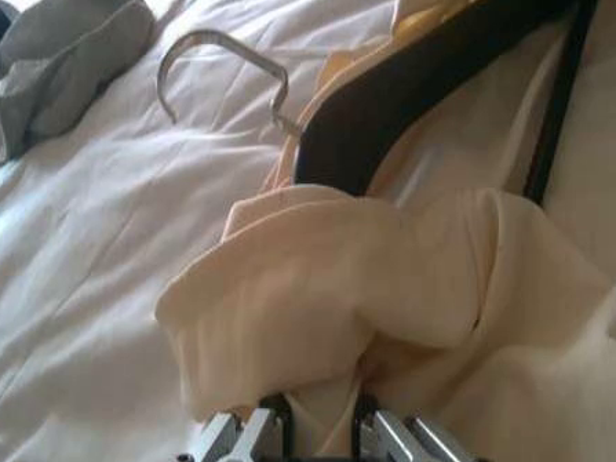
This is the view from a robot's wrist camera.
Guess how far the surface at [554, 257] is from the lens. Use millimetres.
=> The range from the camera to the surface at [554, 257] is 188 mm.
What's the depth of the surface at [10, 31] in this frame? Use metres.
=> From the lens, the surface at [10, 31] is about 0.995 m away.
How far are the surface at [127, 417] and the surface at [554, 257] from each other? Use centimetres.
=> Between the surface at [127, 417] and the surface at [554, 257], the distance is 24.8 cm.
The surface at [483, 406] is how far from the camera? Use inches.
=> Measured from the camera, the surface at [483, 406] is 6.7 in away.
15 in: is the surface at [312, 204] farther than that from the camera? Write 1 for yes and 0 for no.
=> 0
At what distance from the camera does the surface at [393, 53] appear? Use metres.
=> Seen from the camera, the surface at [393, 53] lies at a depth of 0.262 m.
